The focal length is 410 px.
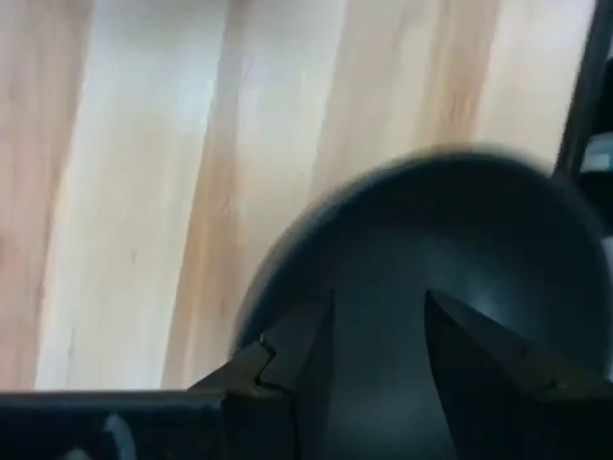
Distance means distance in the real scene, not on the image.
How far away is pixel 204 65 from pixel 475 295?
149 mm

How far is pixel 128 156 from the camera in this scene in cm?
15.7

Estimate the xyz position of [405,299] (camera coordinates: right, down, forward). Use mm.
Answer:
(46, 32, 186)

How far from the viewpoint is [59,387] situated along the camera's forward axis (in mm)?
163

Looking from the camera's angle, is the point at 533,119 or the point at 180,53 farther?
the point at 533,119

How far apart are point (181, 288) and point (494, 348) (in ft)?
0.43

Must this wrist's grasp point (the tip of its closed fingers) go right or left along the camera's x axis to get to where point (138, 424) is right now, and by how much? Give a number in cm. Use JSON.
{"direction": "left", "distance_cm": 3.4}

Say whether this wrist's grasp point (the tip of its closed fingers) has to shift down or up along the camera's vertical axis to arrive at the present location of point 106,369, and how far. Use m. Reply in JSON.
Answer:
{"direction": "down", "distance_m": 0.034}

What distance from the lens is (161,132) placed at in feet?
0.52

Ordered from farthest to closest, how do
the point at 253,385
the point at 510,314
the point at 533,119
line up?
the point at 533,119, the point at 510,314, the point at 253,385

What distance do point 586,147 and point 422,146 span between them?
12.0 centimetres

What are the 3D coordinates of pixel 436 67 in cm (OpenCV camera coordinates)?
(6.1, -7.6, 18.8)

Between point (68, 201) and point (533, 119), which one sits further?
point (533, 119)

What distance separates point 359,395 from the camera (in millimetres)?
185

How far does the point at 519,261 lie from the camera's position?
0.552ft

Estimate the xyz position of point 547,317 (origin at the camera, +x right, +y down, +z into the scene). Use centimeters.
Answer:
(10.1, 3.7, 16.4)

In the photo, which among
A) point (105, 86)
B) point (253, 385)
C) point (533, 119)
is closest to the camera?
point (253, 385)

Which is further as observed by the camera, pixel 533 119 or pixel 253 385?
pixel 533 119

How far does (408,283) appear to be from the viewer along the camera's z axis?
0.601 feet

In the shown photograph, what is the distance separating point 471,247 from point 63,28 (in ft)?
0.57

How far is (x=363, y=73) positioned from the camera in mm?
179

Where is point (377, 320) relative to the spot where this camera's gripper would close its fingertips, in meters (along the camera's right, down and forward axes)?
(0.012, 0.021, 0.077)

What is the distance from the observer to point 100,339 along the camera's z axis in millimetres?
164

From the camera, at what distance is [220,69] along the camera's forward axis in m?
0.16

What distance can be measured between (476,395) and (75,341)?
5.85 inches

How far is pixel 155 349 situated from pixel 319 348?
11.6cm

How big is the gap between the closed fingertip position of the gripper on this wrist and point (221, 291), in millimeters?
87
